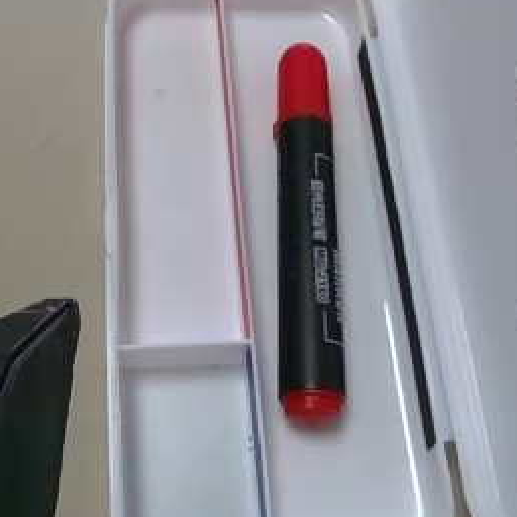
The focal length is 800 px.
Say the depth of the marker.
21 cm.

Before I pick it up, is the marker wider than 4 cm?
Nope.

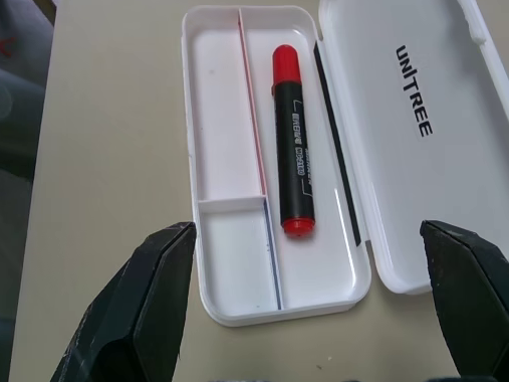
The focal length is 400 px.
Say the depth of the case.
19 cm.

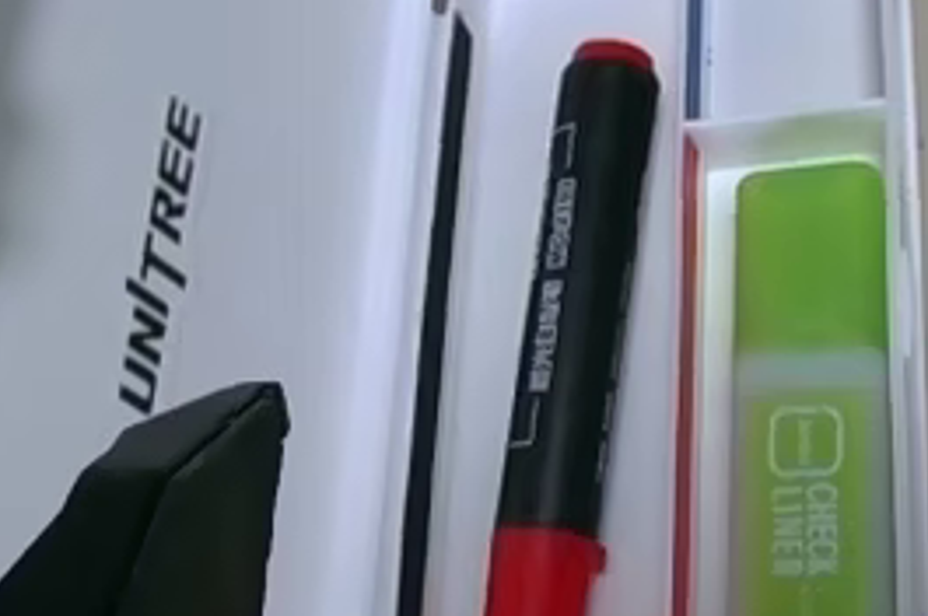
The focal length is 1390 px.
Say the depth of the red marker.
23 cm.

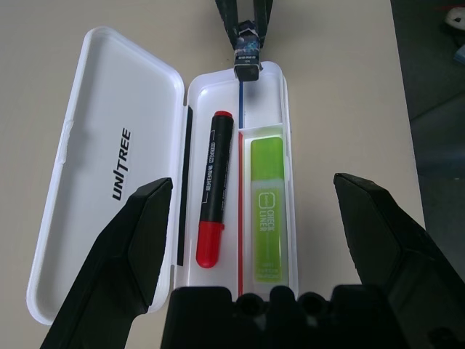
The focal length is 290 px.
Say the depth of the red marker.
22 cm.

